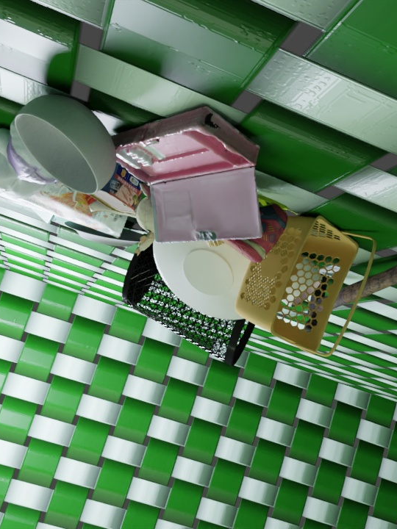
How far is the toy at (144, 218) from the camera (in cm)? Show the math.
Edge pixels: (143, 183), (143, 251)
True span ≈ 10.0 cm
Span in the image = 251 − 183 = 68 px
Focal length ≈ 670 px
Depth = focal length × true span ÷ span in the image = 670 × 10.0 ÷ 68 = 98.5 cm
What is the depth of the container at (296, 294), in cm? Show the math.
Edge pixels: (328, 221), (278, 338)
True span ≈ 18.6 cm
Span in the image = √((328 − 278)² + (338 − 221)²) = 127 px
Depth = focal length × true span ÷ span in the image = 670 × 18.6 ÷ 127 = 98.1 cm
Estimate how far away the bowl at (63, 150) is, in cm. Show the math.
Edge pixels: (24, 105), (110, 180)
True span ≈ 14.2 cm
Span in the image = √((110 − 24)² + (180 − 105)²) = 114 px
Depth = focal length × true span ÷ span in the image = 670 × 14.2 ÷ 114 = 83.5 cm
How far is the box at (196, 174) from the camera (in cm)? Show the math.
Edge pixels: (114, 150), (259, 150)
True span ≈ 18.1 cm
Span in the image = 259 − 114 = 145 px
Depth = focal length × true span ÷ span in the image = 670 × 18.1 ÷ 145 = 83.6 cm
